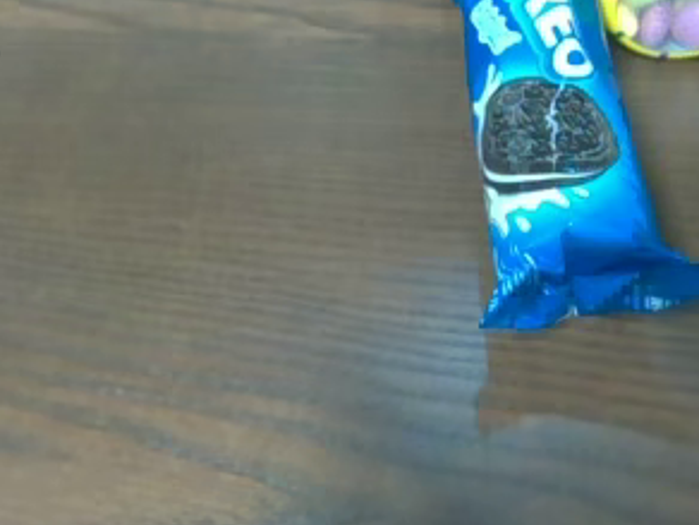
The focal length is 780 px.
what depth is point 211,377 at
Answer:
Looks like 22.4 centimeters.
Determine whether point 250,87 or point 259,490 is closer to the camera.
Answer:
Point 259,490, by the look of it.
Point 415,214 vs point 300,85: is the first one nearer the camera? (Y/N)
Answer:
Y
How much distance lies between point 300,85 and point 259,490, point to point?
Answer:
Somewhere around 15.2 centimeters.
